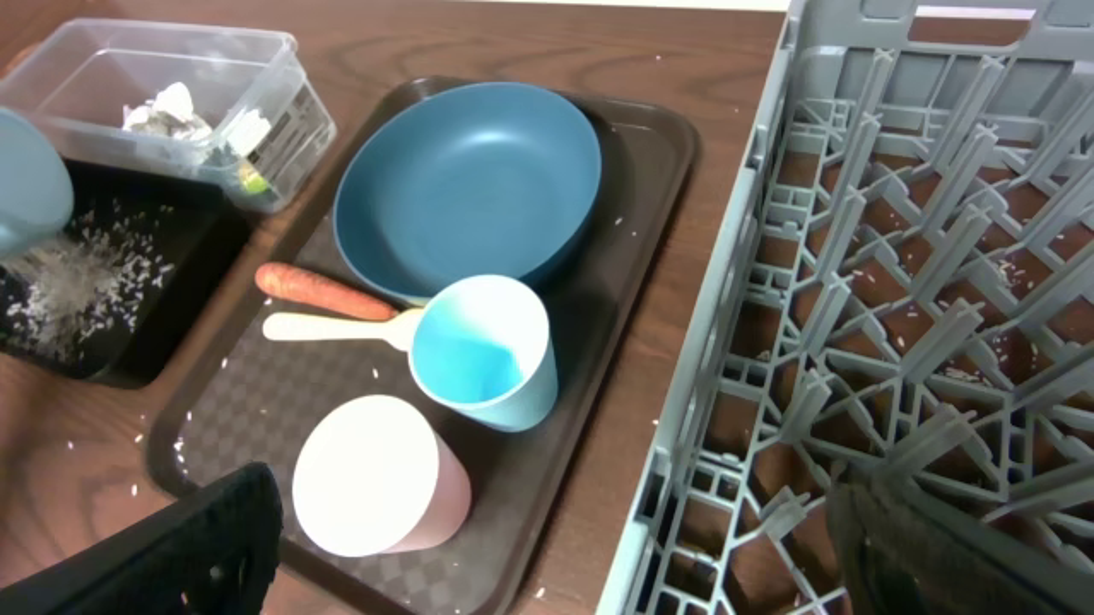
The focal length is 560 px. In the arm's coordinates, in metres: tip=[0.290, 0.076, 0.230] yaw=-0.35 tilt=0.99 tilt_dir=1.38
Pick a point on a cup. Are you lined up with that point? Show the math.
Cup: at (382, 486)
Spot straight below the gripper: (623, 579)
Gap right in the picture: about -0.116 m
Gap up in the picture: about 0.043 m
Picture right, in the arm's axes = (cos(yaw), sin(yaw)) = (cos(-0.35), sin(-0.35)) = (0.939, -0.343)
Picture up, in the arm's axes = (-sin(yaw), cos(yaw)) = (0.343, 0.939)
Move = gap right * picture right + gap up * picture up = -0.116 * (0.939, -0.343) + 0.043 * (0.343, 0.939) = (-0.094, 0.080) m
New position = tip + move = (0.290, 0.076) + (-0.094, 0.080) = (0.196, 0.156) m
Distance to move = sqrt((-0.094)^2 + 0.080^2) = 0.123 m
Lined up (within 0.02 m)? 0.123 >= 0.02, so no
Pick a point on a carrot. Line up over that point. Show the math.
Carrot: at (286, 282)
Spot straight below the gripper: (623, 579)
Gap right in the picture: about -0.249 m
Gap up in the picture: about 0.210 m
Picture right, in the arm's axes = (cos(yaw), sin(yaw)) = (cos(-0.35), sin(-0.35)) = (0.939, -0.343)
Picture up, in the arm's axes = (-sin(yaw), cos(yaw)) = (0.343, 0.939)
Move = gap right * picture right + gap up * picture up = -0.249 * (0.939, -0.343) + 0.210 * (0.343, 0.939) = (-0.162, 0.283) m
New position = tip + move = (0.290, 0.076) + (-0.162, 0.283) = (0.128, 0.359) m
Distance to move = sqrt((-0.162)^2 + 0.283^2) = 0.326 m
Lined up to begin with (within 0.02 m)? 0.326 >= 0.02, so no
